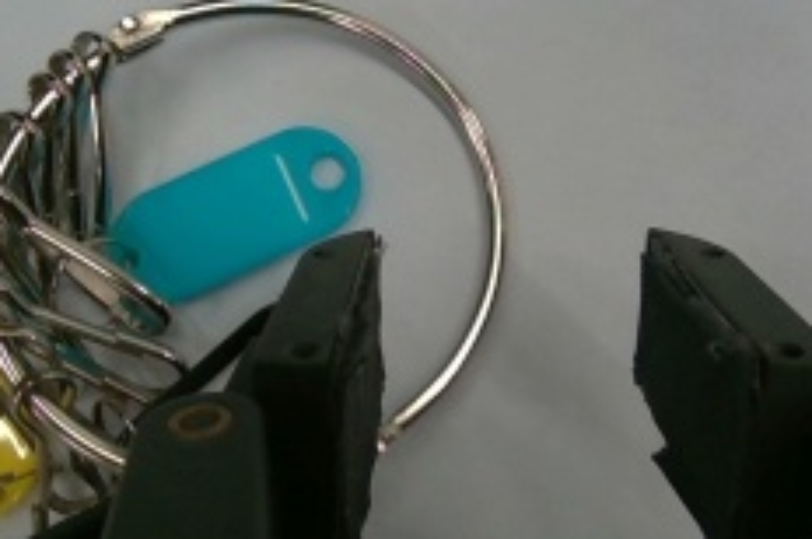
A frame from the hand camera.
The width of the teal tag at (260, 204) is 0.02 m.
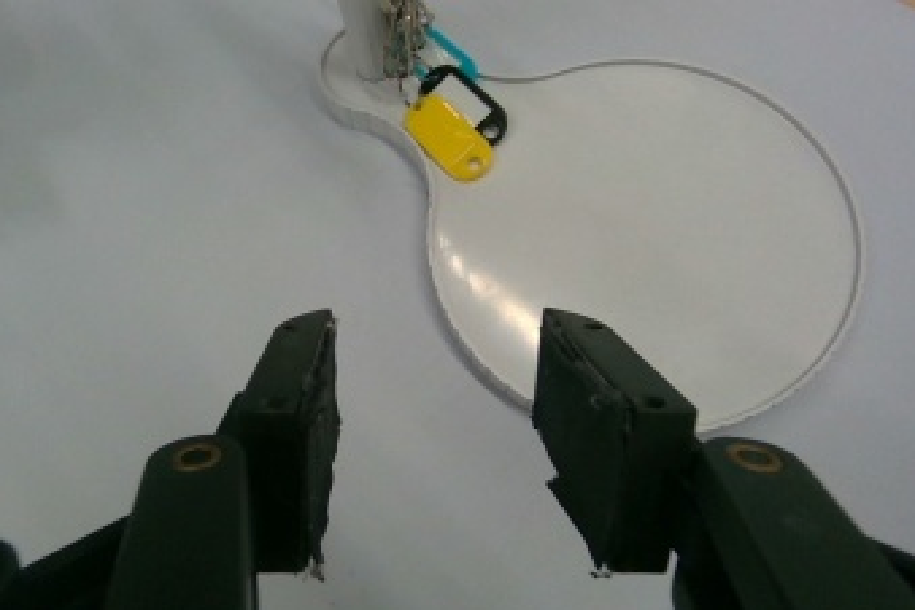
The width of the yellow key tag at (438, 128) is 0.02 m.
